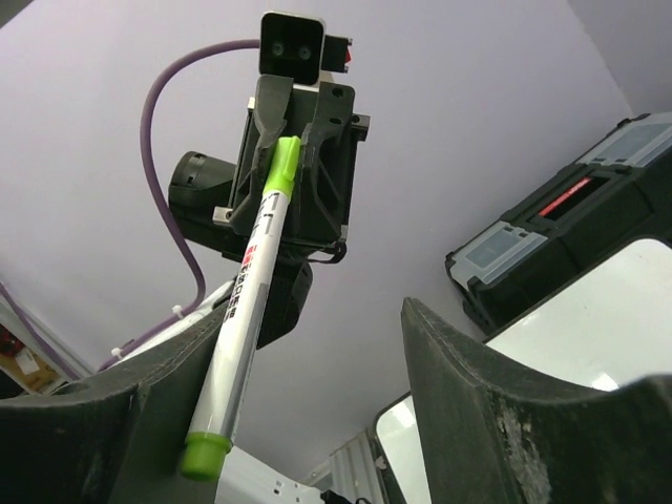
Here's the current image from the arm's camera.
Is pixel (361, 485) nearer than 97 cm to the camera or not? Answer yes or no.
Yes
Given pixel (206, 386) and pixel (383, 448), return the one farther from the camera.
pixel (383, 448)
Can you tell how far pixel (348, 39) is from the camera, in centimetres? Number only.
28.0
